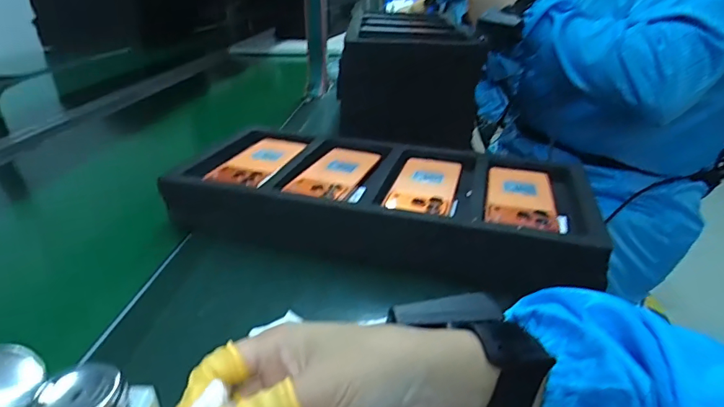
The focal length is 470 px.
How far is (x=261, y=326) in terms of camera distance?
0.411 meters

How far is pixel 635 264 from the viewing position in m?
0.809

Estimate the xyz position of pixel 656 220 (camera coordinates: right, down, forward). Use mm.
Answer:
(504, 29, 797)

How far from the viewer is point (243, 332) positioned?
0.405m

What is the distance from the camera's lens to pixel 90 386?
8.92 inches

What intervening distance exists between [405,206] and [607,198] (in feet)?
1.541

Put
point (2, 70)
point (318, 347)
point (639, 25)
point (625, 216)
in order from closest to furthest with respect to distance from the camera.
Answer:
1. point (318, 347)
2. point (639, 25)
3. point (625, 216)
4. point (2, 70)

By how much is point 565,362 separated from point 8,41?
263.0 centimetres

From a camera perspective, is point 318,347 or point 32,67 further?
point 32,67

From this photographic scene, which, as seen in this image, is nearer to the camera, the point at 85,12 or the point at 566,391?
the point at 566,391

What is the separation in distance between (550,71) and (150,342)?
639 millimetres

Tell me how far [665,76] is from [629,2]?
0.560 feet

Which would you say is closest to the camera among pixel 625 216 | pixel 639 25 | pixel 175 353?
pixel 175 353

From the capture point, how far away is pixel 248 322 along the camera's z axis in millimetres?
412

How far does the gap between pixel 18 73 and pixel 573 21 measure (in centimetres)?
241.5

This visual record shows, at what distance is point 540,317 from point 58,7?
2.535 meters

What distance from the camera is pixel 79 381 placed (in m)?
0.226

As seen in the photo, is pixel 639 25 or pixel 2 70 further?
pixel 2 70

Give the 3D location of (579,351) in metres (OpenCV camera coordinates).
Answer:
(0.106, 0.072, 0.226)

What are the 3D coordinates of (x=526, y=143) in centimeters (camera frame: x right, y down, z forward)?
(32.3, -11.7, 91.3)

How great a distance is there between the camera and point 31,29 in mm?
2101

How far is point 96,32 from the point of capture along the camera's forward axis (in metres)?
2.166

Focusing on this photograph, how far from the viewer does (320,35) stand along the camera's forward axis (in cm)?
114.5
